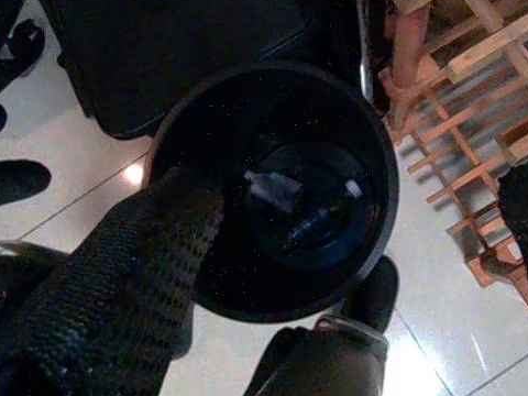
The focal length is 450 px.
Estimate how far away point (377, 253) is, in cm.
38.3
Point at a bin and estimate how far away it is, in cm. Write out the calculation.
Location: (387, 162)
Opposite edges: (228, 70), (330, 306)
Span in pixels = √((330 - 228)² + (306 - 70)²) = 257 px
True span ≈ 22.9 cm
Depth = focal length × true span / span in pixels = 450 × 22.9 / 257 = 40.1 cm
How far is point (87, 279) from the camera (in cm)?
6.3
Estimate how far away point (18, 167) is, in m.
0.25
